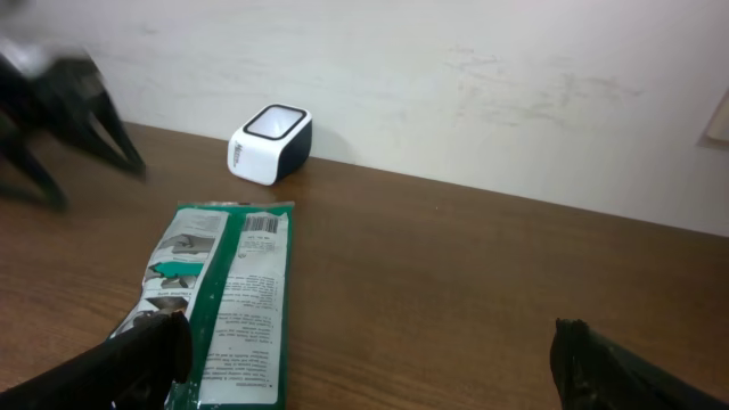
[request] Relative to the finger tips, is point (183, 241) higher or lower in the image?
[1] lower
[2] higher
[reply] [2] higher
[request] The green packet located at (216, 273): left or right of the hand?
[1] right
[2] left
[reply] [2] left
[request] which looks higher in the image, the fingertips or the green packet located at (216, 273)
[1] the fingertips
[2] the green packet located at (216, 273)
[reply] [2] the green packet located at (216, 273)
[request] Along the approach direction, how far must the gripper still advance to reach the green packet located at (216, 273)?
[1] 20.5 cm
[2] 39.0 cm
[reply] [1] 20.5 cm
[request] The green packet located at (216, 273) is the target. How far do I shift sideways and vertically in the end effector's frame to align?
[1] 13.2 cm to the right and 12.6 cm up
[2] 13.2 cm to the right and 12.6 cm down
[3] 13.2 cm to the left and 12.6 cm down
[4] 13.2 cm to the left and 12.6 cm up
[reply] [3] 13.2 cm to the left and 12.6 cm down
